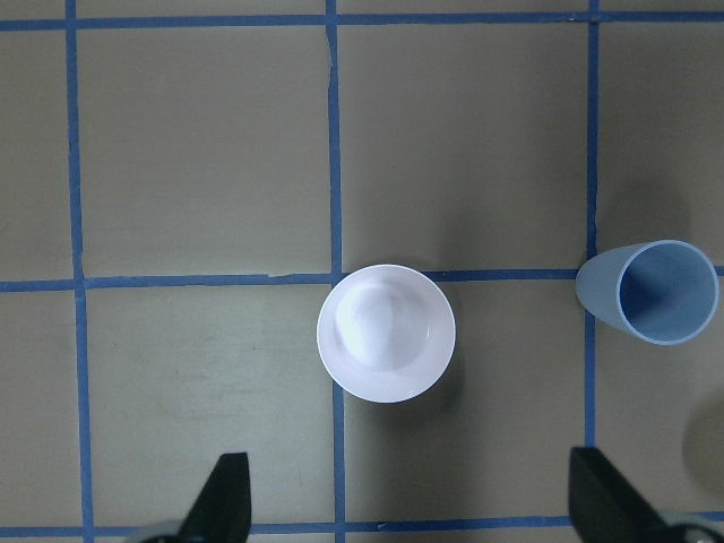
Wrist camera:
please estimate depth for the point at column 92, row 424
(A) 50.0 centimetres
(B) 317.5 centimetres
(C) 171.4 centimetres
(D) 92.6 centimetres
A
please estimate depth for the point at column 407, row 310
(A) 48.7 centimetres
(B) 26.5 centimetres
(C) 14.4 centimetres
A
please estimate depth for the point at column 605, row 397
(A) 50.2 centimetres
(B) 26.9 centimetres
A
please estimate depth for the point at column 189, row 303
(A) 23.5 centimetres
(B) 49.1 centimetres
(C) 102.5 centimetres
(D) 11.3 centimetres
B
please estimate depth for the point at column 259, row 55
(A) 47.1 centimetres
(B) 167.4 centimetres
(C) 315.6 centimetres
(D) 88.8 centimetres
A
